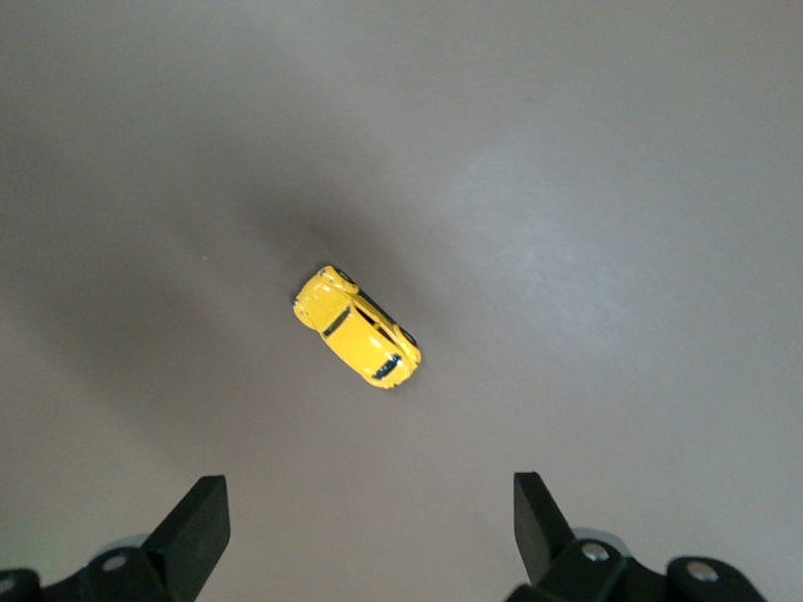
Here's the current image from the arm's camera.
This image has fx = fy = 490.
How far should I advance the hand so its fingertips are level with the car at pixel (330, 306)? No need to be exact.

Approx. 19 cm.

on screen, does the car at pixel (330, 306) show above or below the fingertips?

Above.

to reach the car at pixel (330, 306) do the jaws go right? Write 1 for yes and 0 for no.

0

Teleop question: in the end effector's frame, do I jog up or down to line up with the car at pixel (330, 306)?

Up.

